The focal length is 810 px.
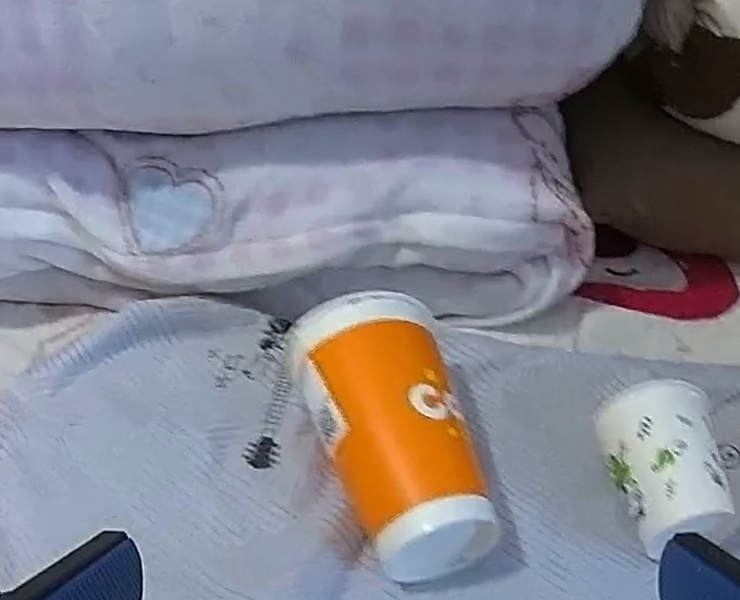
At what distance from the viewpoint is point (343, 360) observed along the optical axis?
0.410 meters

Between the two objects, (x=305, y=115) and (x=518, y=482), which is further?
(x=305, y=115)

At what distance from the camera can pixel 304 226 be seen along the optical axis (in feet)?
1.626

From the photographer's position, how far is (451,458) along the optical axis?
1.235 ft

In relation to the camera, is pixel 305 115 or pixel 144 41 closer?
pixel 144 41

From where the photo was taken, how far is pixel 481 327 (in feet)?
1.797

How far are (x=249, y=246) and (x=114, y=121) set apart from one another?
4.54 inches

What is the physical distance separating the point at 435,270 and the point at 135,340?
0.199 metres

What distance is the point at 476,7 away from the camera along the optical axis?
41.7cm

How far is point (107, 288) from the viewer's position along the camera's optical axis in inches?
21.06

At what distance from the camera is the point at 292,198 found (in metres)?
0.494

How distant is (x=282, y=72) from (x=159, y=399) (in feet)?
0.660

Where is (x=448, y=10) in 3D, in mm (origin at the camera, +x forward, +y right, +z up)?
(418, 41, 156)

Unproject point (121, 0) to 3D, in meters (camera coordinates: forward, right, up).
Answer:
(0.405, -0.134, 0.163)

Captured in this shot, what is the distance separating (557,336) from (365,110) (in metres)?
0.207

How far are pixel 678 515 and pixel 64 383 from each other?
35.7 cm

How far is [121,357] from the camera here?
489 millimetres

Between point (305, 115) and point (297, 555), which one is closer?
point (297, 555)

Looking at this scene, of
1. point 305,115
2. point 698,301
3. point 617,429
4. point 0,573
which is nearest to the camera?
point 0,573

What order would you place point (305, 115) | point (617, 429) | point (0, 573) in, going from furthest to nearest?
point (305, 115)
point (617, 429)
point (0, 573)

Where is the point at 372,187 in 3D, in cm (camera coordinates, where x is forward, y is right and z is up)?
(49.1, 0.2, 6.8)

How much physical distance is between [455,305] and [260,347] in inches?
5.27

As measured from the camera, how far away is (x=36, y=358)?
1.652 feet
